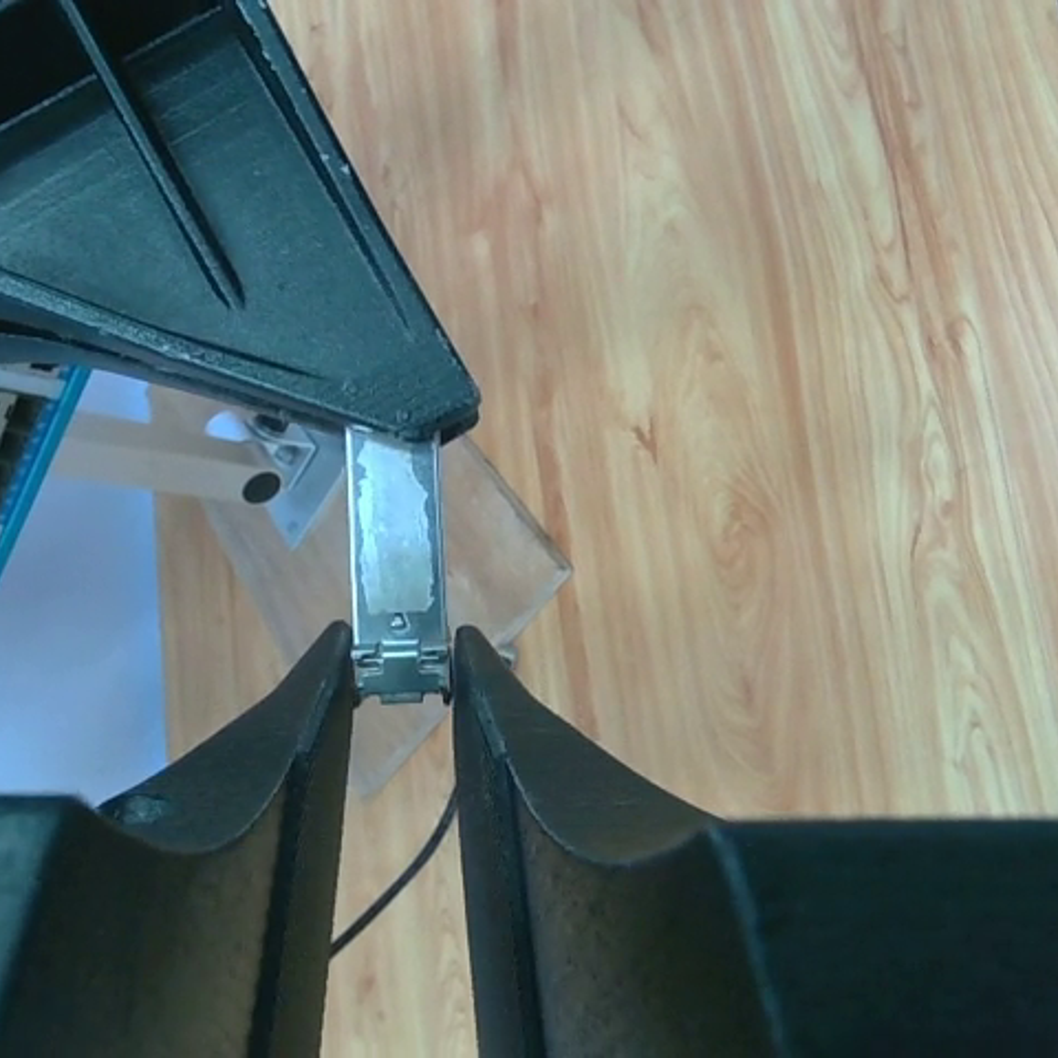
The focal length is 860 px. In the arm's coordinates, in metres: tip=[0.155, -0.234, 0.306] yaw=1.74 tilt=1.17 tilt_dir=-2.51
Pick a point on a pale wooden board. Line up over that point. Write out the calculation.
Pale wooden board: at (754, 263)
Spot straight below the gripper: (922, 639)
Error right in the image: about -0.062 m
Error up in the image: about 0.179 m
Image right, in the arm's axes = (cos(yaw), sin(yaw)) = (cos(1.74), sin(1.74)) = (-0.168, 0.986)
Image up, in the arm's axes = (-sin(yaw), cos(yaw)) = (-0.986, -0.168)
Move = error right * image right + error up * image up = -0.062 * (-0.168, 0.986) + 0.179 * (-0.986, -0.168) = (-0.166, -0.091) m
New position = tip + move = (0.155, -0.234) + (-0.166, -0.091) = (-0.011, -0.325) m
Length of the move = sqrt((-0.166)^2 + (-0.091)^2) = 0.189 m
Lined up before moving (within 0.02 m)? 0.189 >= 0.02, so no
